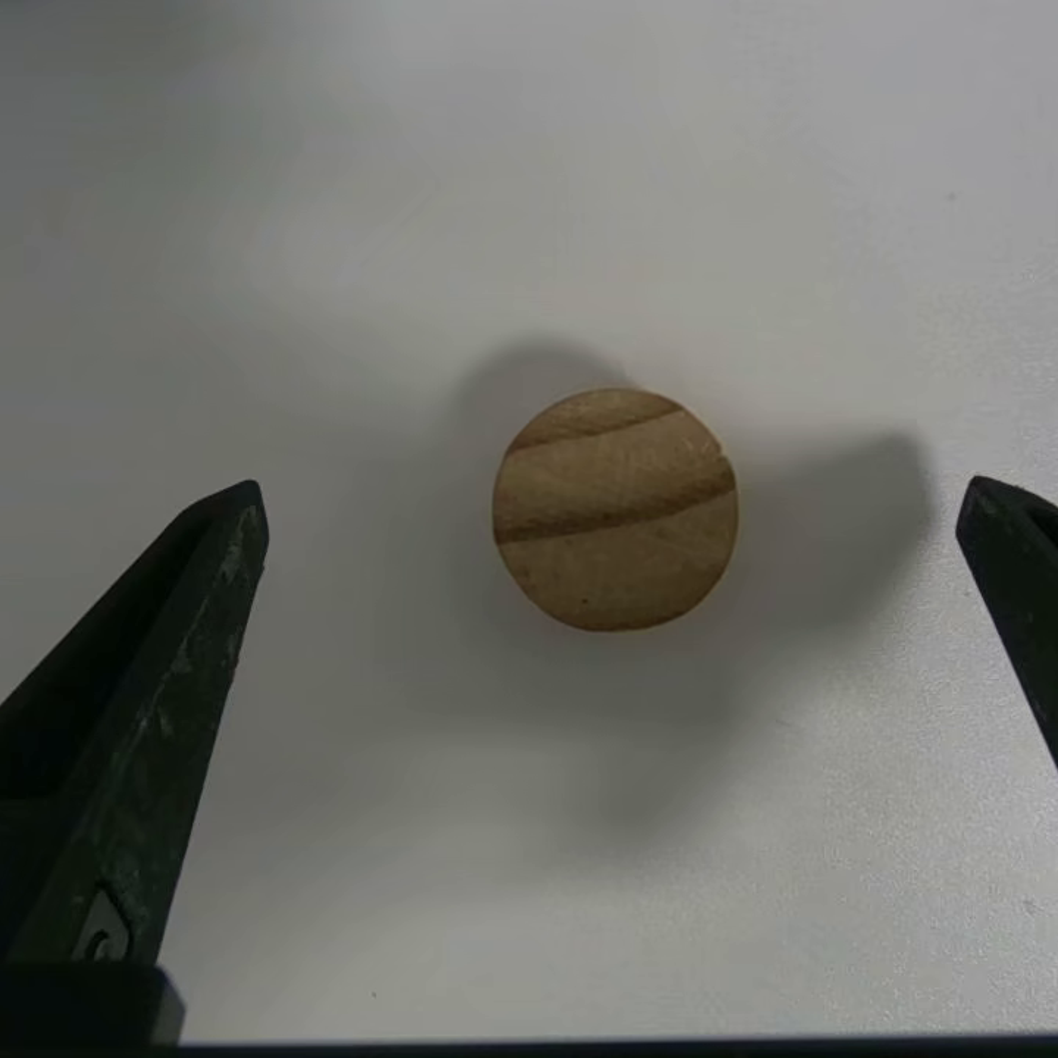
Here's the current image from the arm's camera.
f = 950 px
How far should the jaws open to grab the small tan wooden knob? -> 3 cm
